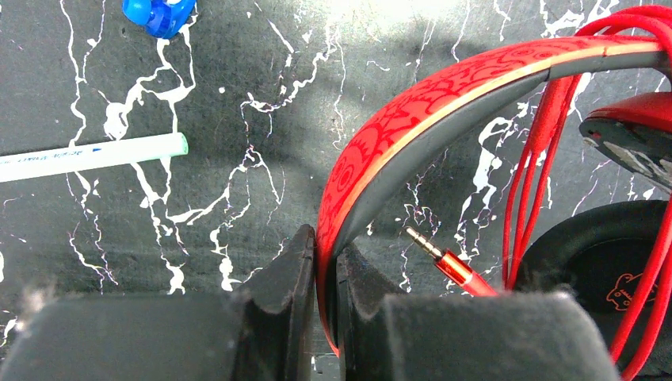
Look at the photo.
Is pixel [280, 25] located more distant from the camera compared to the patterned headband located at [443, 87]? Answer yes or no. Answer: Yes.
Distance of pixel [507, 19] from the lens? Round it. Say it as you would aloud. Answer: Eighteen centimetres.
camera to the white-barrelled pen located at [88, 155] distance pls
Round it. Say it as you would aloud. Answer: Eighteen centimetres.
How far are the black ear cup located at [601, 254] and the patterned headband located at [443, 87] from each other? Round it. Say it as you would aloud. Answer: Thirteen centimetres.
